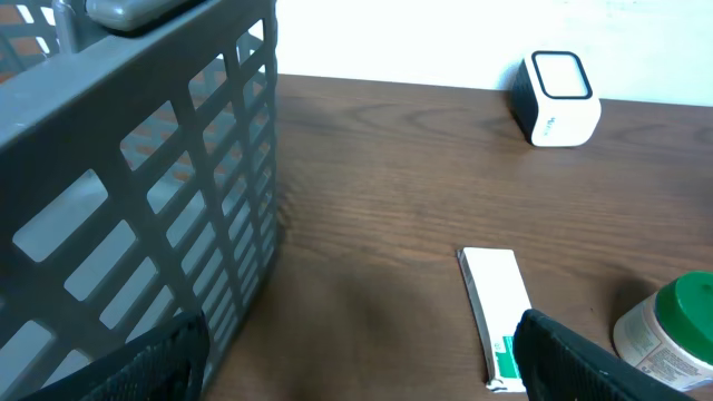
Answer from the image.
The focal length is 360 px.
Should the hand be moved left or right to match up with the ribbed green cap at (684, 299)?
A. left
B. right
B.
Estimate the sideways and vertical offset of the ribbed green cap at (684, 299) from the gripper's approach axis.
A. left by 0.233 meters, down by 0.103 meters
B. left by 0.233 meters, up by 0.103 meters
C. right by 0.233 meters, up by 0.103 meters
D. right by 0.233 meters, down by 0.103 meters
D.
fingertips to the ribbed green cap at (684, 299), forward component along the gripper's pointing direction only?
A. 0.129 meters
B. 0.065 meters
A.
